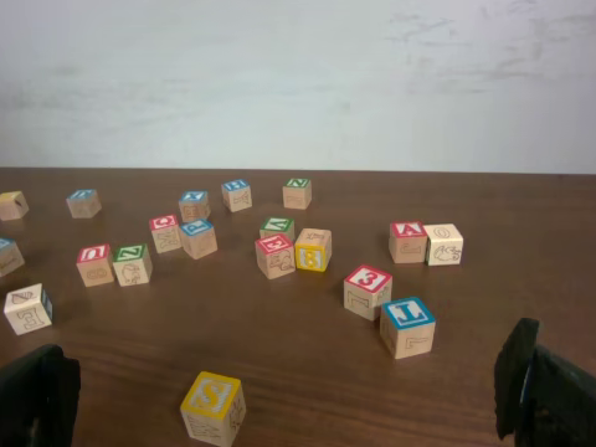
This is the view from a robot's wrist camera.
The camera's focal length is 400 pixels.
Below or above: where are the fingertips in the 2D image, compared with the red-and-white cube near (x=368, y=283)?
In the 2D image, the fingertips are below the red-and-white cube near (x=368, y=283).
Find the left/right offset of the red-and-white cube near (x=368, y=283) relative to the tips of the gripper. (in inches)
Roughly 3.3 inches to the right for the red-and-white cube near (x=368, y=283).
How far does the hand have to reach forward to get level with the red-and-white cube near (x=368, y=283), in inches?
Around 8.4 inches to go.
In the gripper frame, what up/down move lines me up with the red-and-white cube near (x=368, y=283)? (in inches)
For the arm to point straight at the red-and-white cube near (x=368, y=283), its up/down shift in the gripper's own frame is 4.5 inches down.
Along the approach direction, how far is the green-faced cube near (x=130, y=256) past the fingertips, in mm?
Approx. 287 millimetres.
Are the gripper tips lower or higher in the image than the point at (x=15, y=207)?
In the image, the gripper tips appear lower than the point at (x=15, y=207).
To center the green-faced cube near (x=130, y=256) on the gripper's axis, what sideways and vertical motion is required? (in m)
The in-plane displacement from the gripper axis to the green-faced cube near (x=130, y=256) amounts to 0.141 metres to the left and 0.131 metres down.
